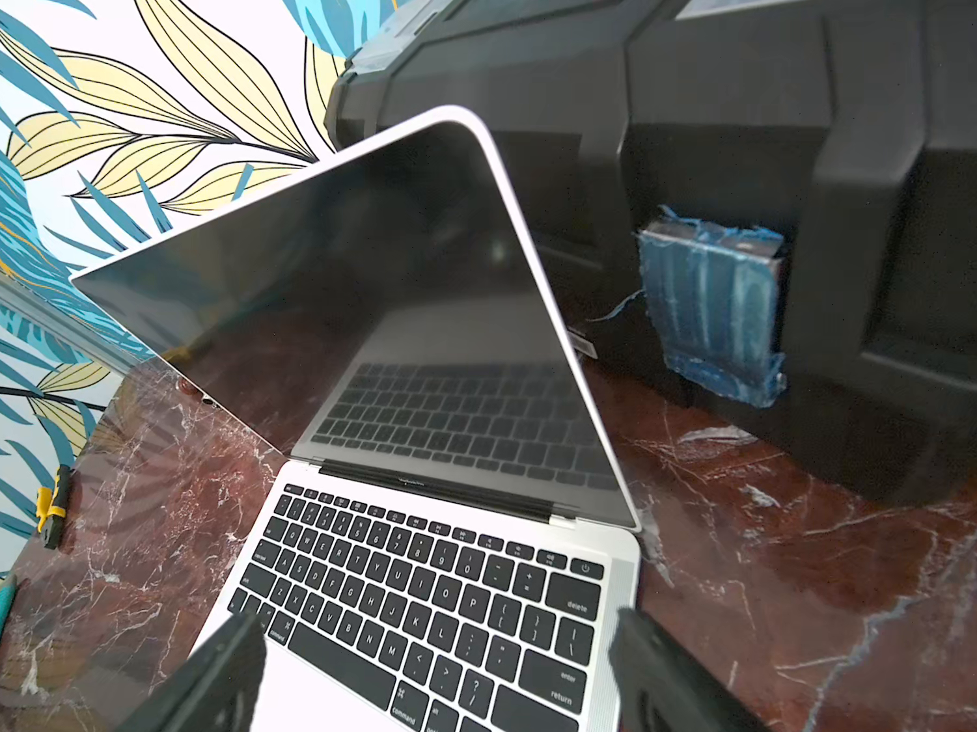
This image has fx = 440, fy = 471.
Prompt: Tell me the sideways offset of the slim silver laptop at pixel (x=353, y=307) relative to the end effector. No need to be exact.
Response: left: 3 cm

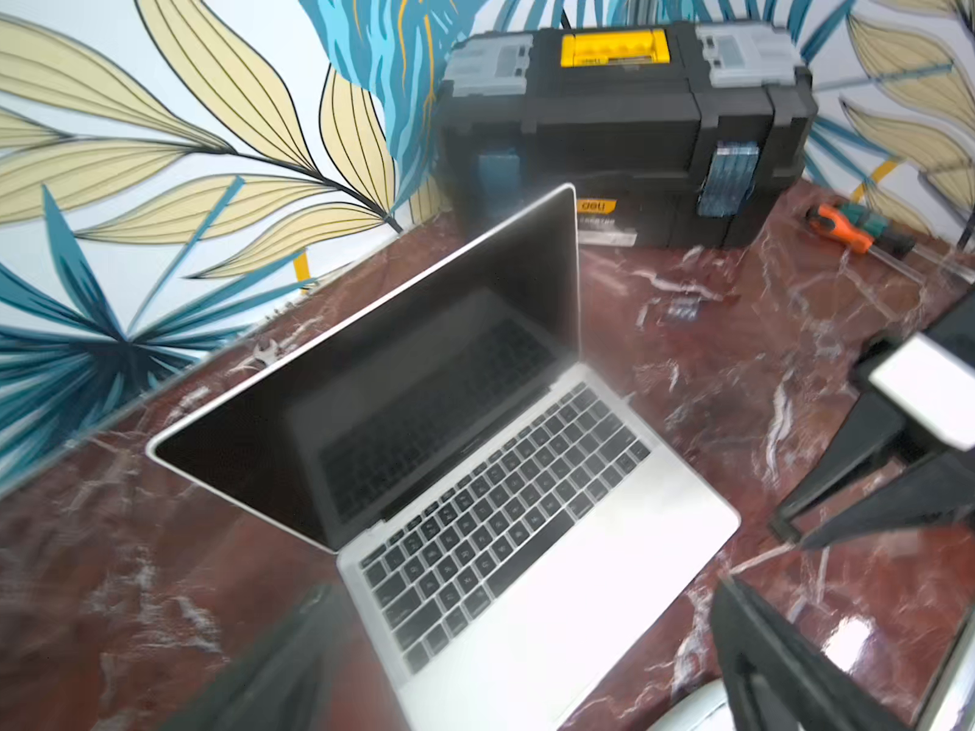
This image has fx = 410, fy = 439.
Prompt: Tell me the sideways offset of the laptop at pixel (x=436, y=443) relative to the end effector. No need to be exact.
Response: left: 8 cm

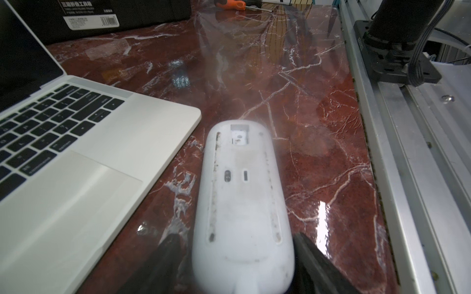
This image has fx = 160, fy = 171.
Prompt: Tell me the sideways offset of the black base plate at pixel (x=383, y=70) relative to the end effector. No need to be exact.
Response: right: 18 cm

